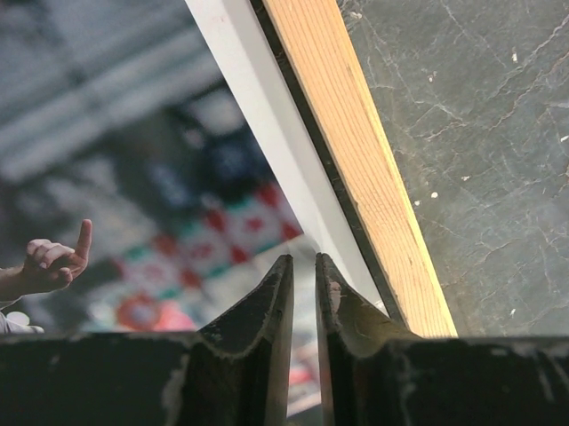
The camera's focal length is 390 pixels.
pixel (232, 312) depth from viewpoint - 90 mm
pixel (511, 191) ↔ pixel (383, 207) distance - 62 mm
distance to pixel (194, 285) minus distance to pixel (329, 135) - 30 mm
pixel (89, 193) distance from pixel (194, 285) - 50 mm
